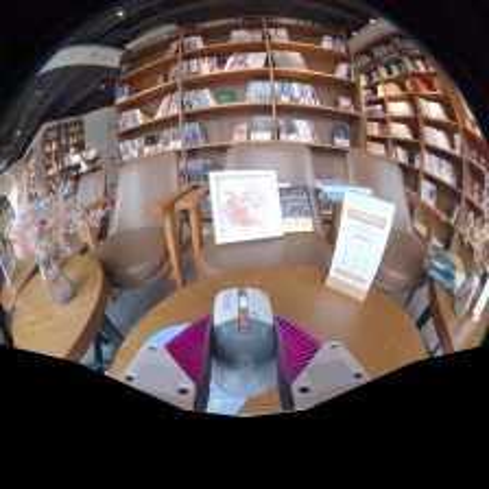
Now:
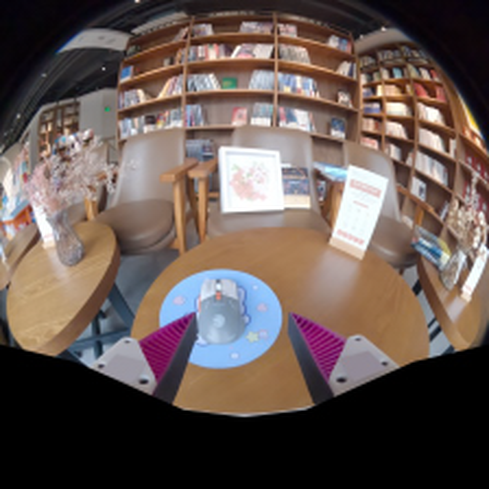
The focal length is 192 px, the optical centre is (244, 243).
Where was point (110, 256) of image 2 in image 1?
[95, 299]
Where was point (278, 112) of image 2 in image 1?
[278, 124]
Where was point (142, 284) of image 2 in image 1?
[145, 312]
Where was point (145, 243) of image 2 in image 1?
[138, 277]
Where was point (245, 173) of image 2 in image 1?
[239, 198]
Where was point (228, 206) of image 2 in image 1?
[221, 236]
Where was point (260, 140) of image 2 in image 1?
[255, 160]
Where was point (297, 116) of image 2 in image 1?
[299, 127]
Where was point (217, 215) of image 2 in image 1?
[211, 245]
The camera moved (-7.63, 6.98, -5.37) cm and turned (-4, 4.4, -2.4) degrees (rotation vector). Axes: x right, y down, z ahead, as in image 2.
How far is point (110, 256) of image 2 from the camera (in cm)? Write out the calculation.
Match in image 1: (95, 299)
Lens distortion: too large to triangulate
Estimated depth ≈ 38.7 cm
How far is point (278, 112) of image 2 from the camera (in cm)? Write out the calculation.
Match in image 1: (278, 124)
Lens distortion: too large to triangulate
Estimated depth ≈ 146.0 cm
